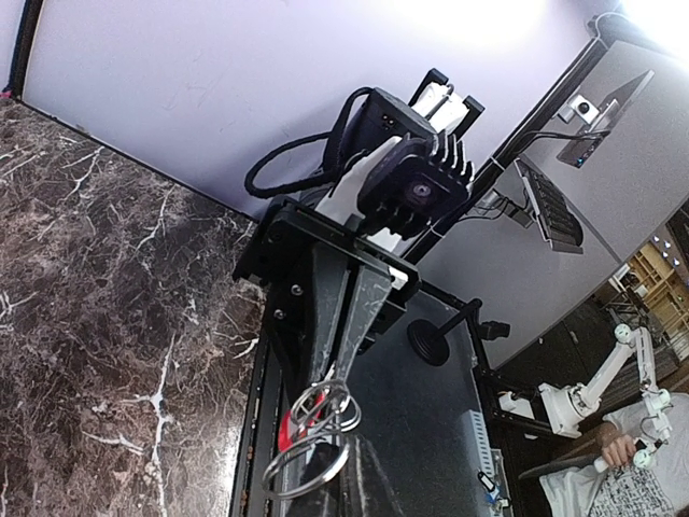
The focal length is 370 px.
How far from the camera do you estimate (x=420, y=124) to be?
0.738 feet

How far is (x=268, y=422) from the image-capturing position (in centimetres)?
43.9

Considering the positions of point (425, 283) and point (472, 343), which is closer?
point (472, 343)

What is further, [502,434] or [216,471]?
[502,434]

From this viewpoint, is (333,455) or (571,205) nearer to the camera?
(333,455)

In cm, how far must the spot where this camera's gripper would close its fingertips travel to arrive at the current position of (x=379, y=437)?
47.6

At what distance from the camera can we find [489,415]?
26.84 inches

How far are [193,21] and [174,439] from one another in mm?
658

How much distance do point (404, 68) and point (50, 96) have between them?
75.5cm

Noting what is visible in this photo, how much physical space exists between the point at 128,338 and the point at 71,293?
99mm

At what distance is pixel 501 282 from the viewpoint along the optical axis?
1.121m

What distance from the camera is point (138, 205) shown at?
0.558 metres

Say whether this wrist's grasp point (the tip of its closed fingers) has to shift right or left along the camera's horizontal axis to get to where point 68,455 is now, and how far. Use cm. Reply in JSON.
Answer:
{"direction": "left", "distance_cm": 27.3}

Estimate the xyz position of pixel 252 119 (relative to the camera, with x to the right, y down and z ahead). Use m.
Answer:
(-0.158, -0.267, 0.656)

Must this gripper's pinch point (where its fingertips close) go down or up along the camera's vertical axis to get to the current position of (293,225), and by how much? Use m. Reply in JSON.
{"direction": "up", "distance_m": 0.071}

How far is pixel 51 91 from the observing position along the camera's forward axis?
1.916 feet

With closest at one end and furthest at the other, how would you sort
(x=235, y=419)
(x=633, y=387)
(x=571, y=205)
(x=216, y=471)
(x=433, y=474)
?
(x=216, y=471), (x=235, y=419), (x=433, y=474), (x=633, y=387), (x=571, y=205)

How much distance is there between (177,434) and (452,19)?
74.3 centimetres

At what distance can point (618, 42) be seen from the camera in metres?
0.486

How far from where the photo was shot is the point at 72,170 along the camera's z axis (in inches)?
20.18

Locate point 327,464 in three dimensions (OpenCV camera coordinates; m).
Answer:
(-0.002, 0.048, 0.077)

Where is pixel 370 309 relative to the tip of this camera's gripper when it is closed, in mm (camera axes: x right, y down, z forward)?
(15, -30, 88)

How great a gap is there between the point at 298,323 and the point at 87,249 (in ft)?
1.372

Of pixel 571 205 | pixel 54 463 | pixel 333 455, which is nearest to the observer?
pixel 333 455

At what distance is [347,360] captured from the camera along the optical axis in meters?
0.161

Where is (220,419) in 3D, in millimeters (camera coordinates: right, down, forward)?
(-140, 193, 405)

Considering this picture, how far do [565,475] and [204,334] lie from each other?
946 millimetres
